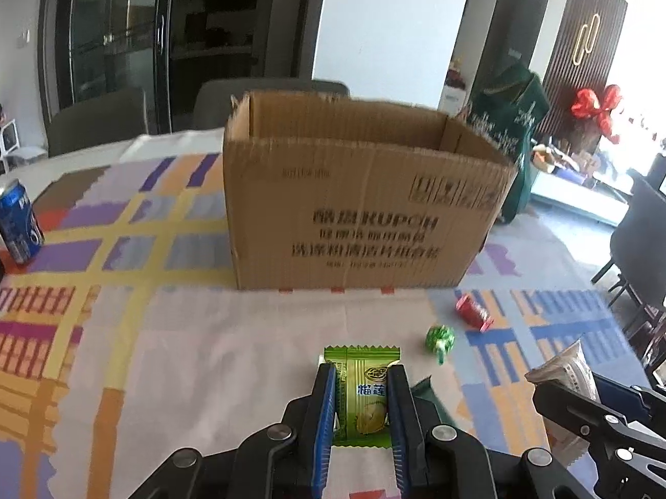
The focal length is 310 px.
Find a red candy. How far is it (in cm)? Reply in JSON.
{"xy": [473, 314], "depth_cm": 29.7}
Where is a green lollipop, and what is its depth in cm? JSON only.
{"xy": [439, 342], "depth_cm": 25.7}
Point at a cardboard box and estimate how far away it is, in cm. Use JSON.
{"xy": [343, 192], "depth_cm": 21.9}
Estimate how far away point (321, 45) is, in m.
1.01
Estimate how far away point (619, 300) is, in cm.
162.0
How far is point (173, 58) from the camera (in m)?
2.13
